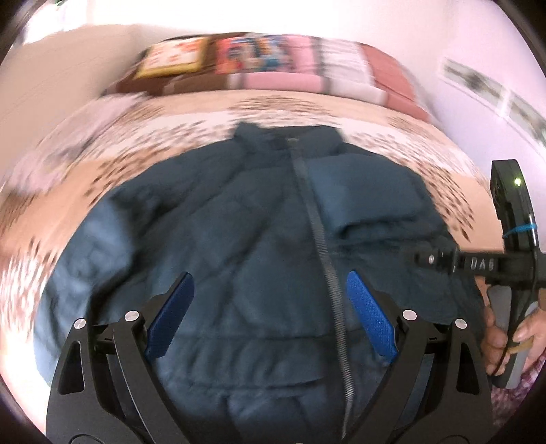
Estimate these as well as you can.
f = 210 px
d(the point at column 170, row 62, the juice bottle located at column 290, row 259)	No juice bottle visible
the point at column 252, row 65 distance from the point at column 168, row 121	59 centimeters
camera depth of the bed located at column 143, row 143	46 centimeters
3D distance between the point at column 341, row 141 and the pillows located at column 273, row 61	76 centimeters
